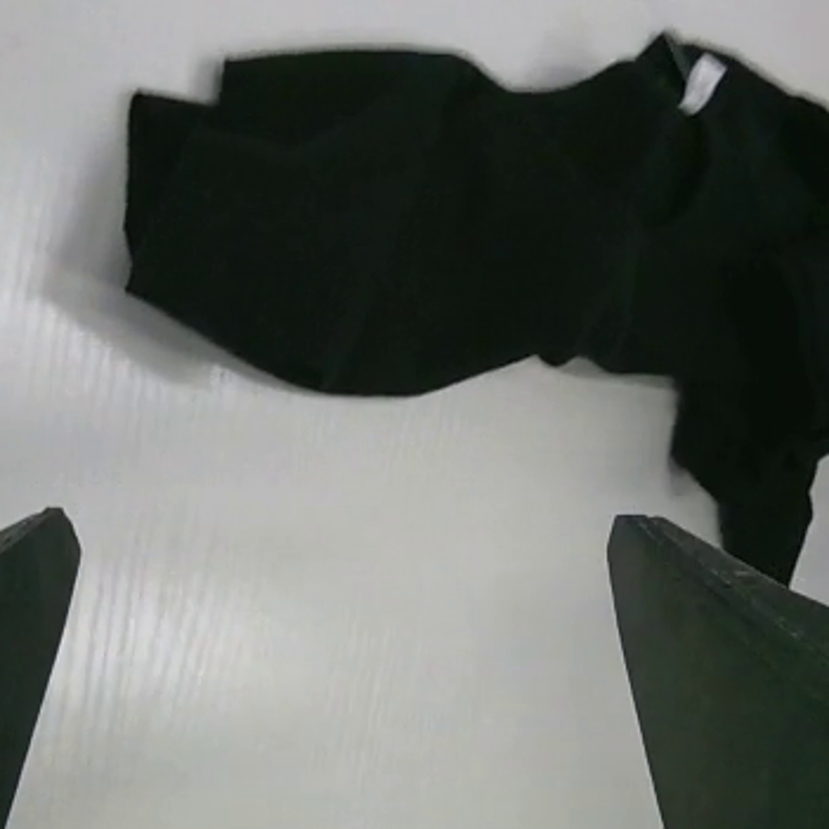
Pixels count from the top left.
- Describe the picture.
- A black garment with a white tag lies on a pale surface, with two dark gripper fingers in the foreground.
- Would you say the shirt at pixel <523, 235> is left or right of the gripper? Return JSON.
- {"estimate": "right"}
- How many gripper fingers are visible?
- Two gripper fingers are visible.
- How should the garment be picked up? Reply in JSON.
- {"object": "black garment", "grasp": "pinch a fold or edge of the fabric", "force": "gentle but firm", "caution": "lift slowly and avoid pulling on the tag"}
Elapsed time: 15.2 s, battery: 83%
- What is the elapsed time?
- The elapsed time is 15.2 s.
